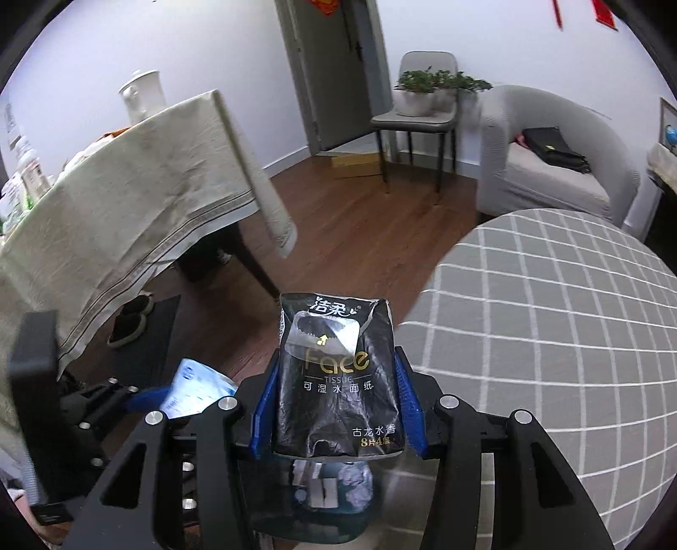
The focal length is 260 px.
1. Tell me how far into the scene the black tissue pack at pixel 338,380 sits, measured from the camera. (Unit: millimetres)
96
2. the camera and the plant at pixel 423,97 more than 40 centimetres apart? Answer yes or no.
Yes
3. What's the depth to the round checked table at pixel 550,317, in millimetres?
151
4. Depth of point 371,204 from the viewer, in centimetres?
131.7
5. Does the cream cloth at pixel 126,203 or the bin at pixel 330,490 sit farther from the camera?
bin
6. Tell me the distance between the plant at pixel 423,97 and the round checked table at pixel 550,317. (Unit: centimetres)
128.5
